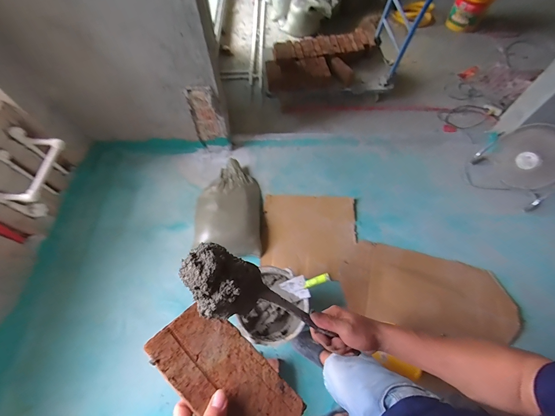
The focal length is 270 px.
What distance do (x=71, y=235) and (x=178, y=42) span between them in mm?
1147

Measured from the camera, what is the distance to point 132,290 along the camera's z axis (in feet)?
4.70

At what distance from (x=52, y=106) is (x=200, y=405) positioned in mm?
1609

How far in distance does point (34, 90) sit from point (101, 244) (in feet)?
2.65

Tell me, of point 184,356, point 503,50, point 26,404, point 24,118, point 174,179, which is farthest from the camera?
point 503,50

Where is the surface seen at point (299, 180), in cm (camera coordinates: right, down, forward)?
(13.9, -17.1, 169.7)

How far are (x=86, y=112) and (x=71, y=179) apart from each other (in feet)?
1.36

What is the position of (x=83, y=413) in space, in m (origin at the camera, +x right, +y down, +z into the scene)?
(-0.843, 0.894, 1.174)

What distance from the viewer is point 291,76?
1813 mm

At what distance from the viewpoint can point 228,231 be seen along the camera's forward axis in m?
1.41

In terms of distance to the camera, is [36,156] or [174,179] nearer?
[36,156]

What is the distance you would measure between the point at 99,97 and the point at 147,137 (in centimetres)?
34.3

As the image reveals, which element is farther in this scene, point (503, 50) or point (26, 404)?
point (503, 50)

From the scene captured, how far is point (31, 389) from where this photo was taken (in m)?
1.17

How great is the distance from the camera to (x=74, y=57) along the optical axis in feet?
3.95

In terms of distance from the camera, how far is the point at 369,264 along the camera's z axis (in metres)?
1.48

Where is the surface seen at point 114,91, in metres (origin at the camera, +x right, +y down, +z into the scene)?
(-0.834, -0.595, 1.386)

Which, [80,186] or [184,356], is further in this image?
[80,186]

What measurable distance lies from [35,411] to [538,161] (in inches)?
107.97

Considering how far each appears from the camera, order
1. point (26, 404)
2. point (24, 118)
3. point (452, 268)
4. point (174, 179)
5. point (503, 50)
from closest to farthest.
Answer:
point (26, 404)
point (24, 118)
point (452, 268)
point (174, 179)
point (503, 50)

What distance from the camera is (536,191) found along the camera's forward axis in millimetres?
1629

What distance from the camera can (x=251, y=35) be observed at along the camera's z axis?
2.44 metres

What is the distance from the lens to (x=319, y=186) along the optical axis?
1.70 metres
